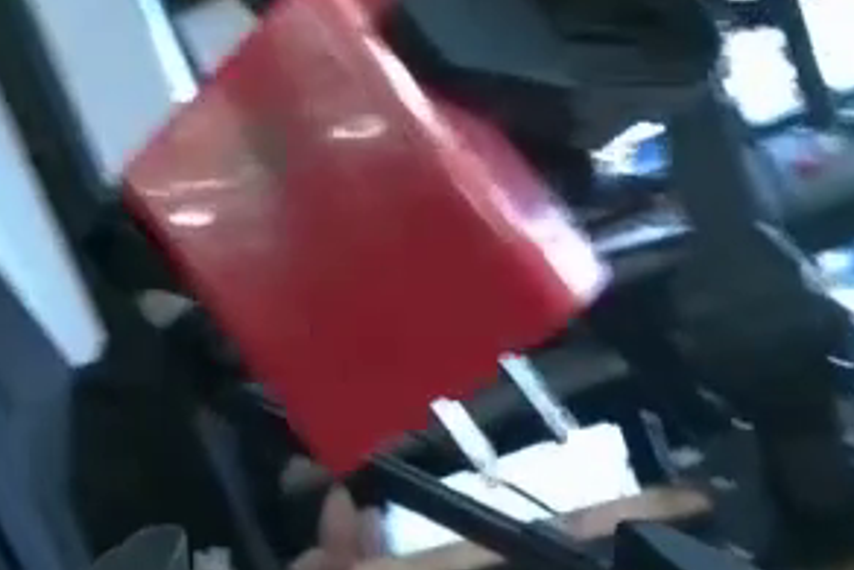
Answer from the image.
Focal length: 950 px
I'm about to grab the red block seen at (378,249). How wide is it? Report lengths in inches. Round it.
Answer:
2
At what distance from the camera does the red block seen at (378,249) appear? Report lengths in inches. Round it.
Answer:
5
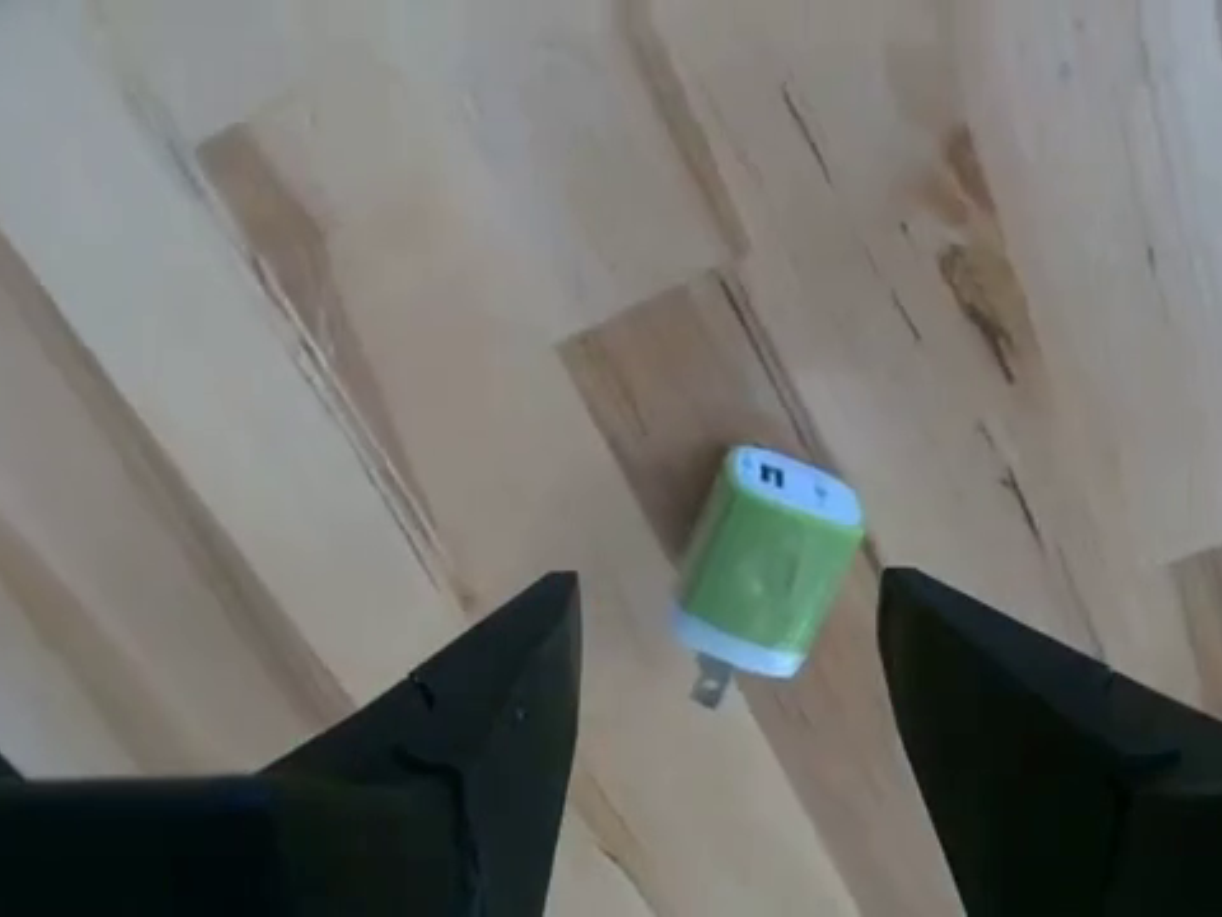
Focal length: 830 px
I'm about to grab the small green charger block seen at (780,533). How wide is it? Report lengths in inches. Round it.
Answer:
1
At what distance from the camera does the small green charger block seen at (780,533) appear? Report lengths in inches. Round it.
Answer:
6
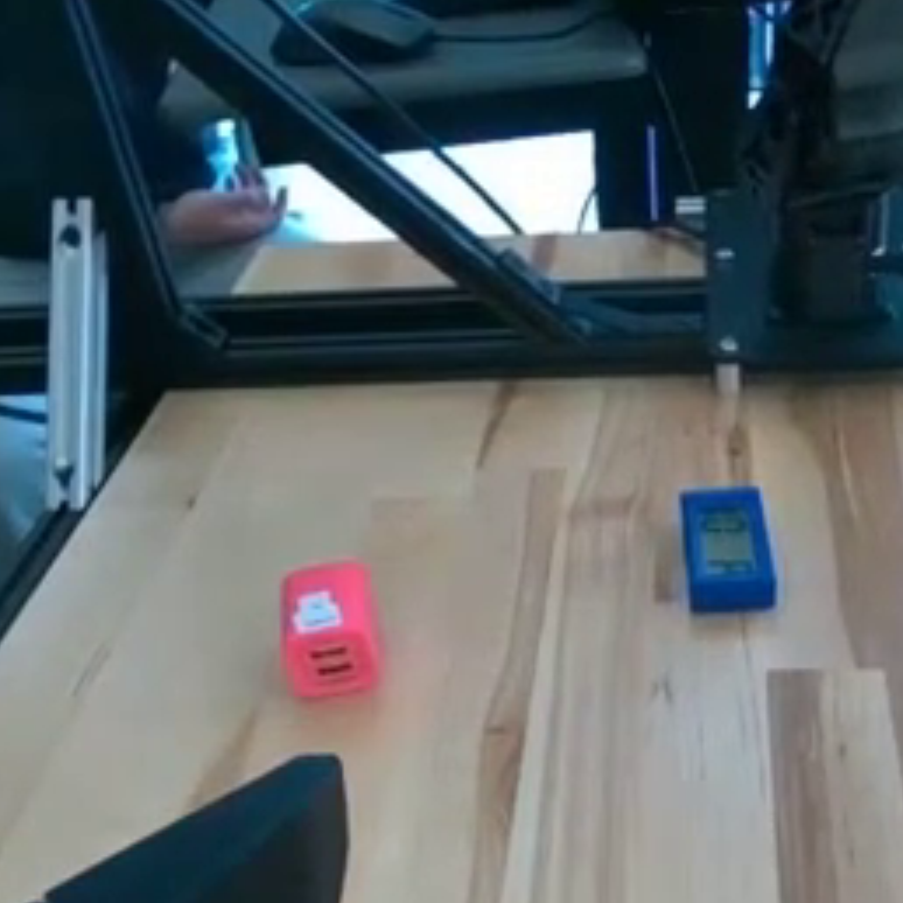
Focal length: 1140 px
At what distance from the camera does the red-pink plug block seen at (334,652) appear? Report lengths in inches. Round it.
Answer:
17
